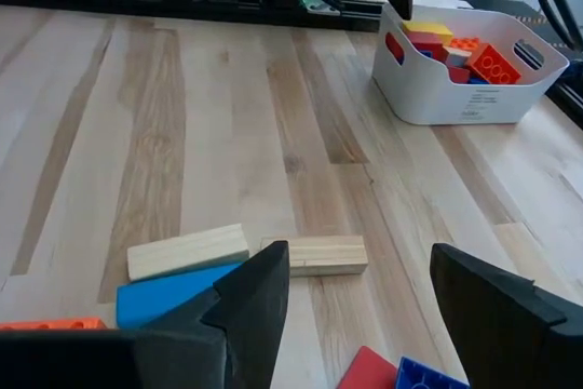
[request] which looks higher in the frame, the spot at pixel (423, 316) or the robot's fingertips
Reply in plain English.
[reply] In the frame, the robot's fingertips appear higher than the spot at pixel (423, 316).
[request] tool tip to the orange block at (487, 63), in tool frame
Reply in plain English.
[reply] Shift 19.5 cm to the right, 5.9 cm up and 39.6 cm forward.
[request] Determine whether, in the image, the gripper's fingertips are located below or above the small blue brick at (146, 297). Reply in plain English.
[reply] In the image, the gripper's fingertips are above the small blue brick at (146, 297).
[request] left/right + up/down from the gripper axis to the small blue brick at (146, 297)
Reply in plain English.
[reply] Shift it 12.1 cm to the left and 7.4 cm down.
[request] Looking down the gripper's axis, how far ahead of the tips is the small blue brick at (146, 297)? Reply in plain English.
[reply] 7.7 cm ahead.
